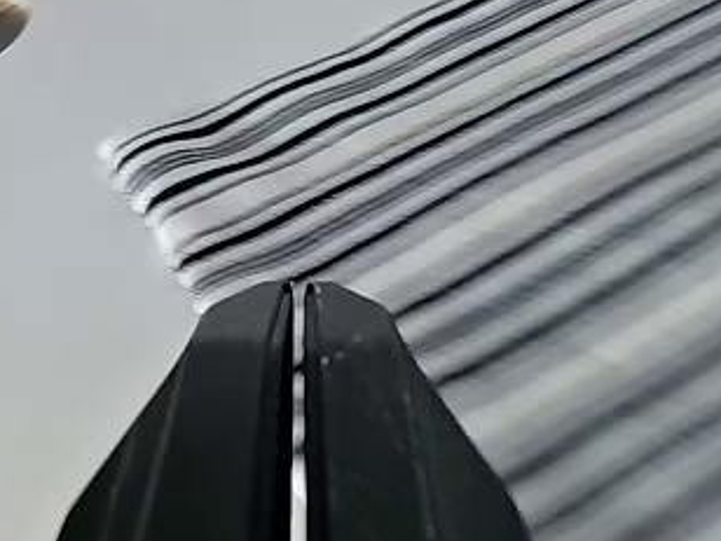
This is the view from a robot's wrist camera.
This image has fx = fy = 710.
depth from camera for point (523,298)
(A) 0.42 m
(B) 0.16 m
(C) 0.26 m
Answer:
(B) 0.16 m
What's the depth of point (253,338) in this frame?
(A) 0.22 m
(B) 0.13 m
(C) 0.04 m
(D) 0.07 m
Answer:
(D) 0.07 m
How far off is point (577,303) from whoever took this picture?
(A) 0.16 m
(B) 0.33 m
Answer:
(A) 0.16 m
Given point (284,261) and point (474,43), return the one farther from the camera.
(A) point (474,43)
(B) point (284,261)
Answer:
(A) point (474,43)
